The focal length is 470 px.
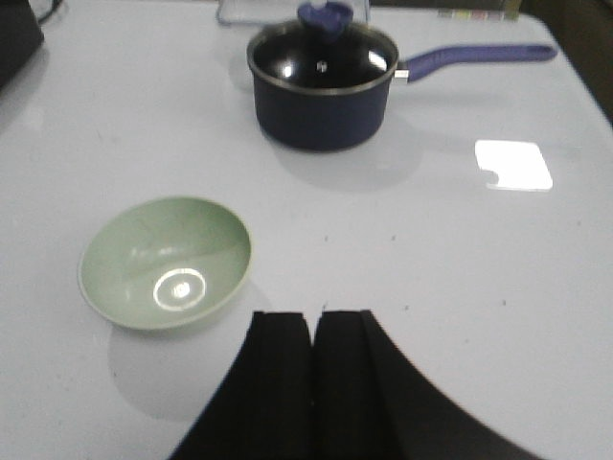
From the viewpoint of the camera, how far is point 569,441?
0.35 metres

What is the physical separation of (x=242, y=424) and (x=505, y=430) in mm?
342

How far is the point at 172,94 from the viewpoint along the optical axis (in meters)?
0.64

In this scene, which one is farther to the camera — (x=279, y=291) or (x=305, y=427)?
(x=279, y=291)

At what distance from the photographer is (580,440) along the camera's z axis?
347 millimetres

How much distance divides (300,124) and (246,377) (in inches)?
18.25

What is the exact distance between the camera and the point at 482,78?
27.23 inches

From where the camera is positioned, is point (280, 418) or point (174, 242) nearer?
point (280, 418)

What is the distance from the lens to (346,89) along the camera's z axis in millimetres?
498

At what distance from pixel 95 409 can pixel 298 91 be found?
343 mm

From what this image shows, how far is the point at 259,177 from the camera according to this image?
532 mm

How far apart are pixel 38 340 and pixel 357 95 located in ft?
1.24

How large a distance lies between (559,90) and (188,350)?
0.61 m

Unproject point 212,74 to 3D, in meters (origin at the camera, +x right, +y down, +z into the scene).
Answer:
(-0.130, -0.207, 0.677)

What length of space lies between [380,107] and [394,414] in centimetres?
51.3

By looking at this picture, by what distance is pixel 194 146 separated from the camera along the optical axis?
566 mm

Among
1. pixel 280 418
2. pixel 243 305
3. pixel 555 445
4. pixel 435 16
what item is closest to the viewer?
pixel 280 418

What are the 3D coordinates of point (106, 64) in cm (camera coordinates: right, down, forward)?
(-28.4, -22.3, 68.7)

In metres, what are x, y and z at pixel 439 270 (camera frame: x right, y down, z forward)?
(0.129, 0.049, 0.449)

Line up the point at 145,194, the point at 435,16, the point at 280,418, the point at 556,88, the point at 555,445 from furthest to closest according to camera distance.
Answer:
the point at 435,16 > the point at 556,88 > the point at 145,194 > the point at 555,445 > the point at 280,418

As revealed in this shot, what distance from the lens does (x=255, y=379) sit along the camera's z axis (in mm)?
87

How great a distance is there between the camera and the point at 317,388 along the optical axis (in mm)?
92
